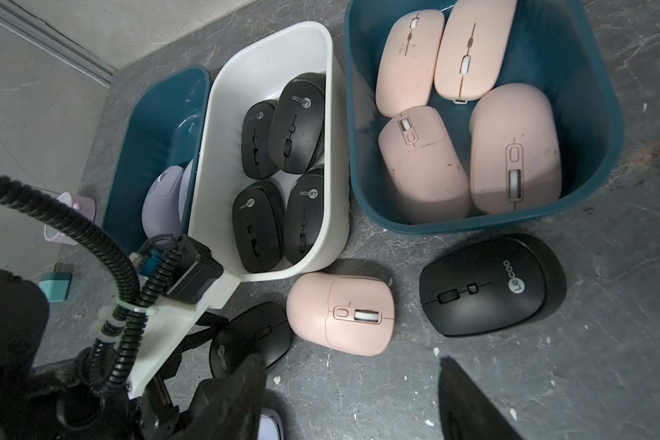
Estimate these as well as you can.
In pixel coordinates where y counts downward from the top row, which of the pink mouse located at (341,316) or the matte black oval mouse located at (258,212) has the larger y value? the pink mouse
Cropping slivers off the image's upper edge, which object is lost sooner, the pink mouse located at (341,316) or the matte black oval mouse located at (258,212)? the matte black oval mouse
